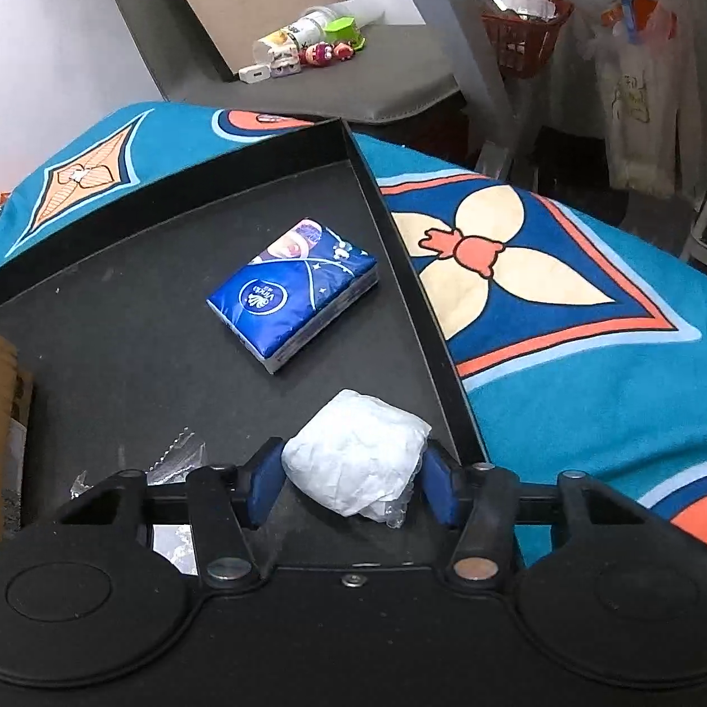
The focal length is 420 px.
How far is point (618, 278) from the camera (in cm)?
18.9
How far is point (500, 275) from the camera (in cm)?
20.2
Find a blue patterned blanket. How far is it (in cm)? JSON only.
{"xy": [596, 324], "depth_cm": 17.8}
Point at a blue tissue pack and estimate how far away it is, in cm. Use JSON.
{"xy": [294, 293], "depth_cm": 18.5}
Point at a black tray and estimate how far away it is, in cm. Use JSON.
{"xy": [116, 313], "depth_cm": 23.3}
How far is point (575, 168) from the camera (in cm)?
52.3
